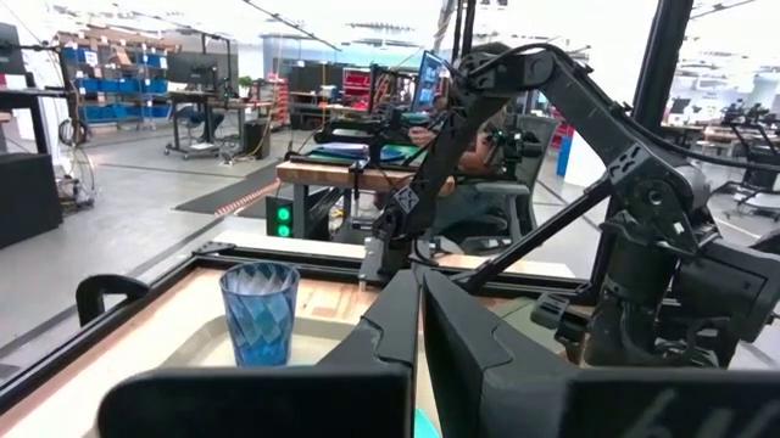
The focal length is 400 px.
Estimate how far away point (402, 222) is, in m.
0.661
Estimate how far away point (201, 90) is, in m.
5.150
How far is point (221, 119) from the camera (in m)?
5.516
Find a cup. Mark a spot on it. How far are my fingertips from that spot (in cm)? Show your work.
Where the fingertips would meet: pixel (429, 291), depth ≈ 11.0 cm
Cup: pixel (258, 309), depth ≈ 43.4 cm
Forward = object depth − fingertip depth = 43.4 − 11.0 = 32.4 cm
Right of the fingertips ≈ -15.8 cm
Down from the fingertips ≈ 7.8 cm
Distance = √(forward² + right² + down²) = √(32.4² + (-15.8)² + 7.8²) = 36.9 cm
